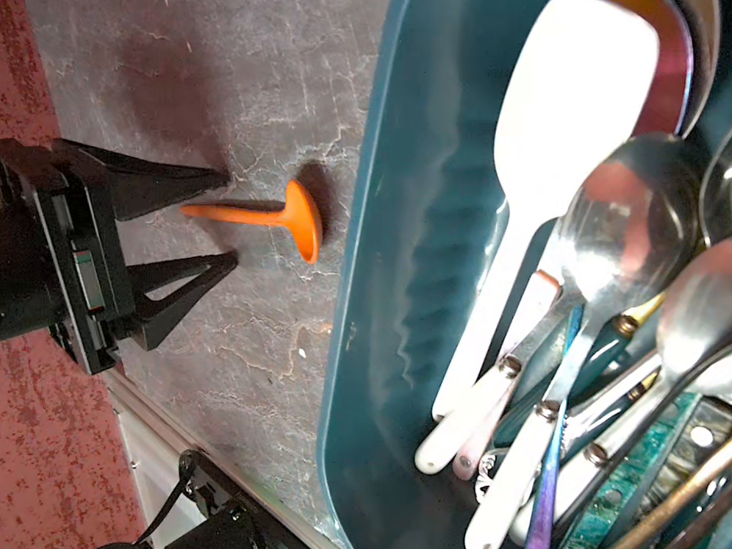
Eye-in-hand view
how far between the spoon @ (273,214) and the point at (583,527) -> 22.5 cm
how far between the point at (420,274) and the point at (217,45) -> 19.9 cm
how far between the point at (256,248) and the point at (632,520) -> 26.2 cm
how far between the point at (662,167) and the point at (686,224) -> 1.7 cm
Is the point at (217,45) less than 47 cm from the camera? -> yes
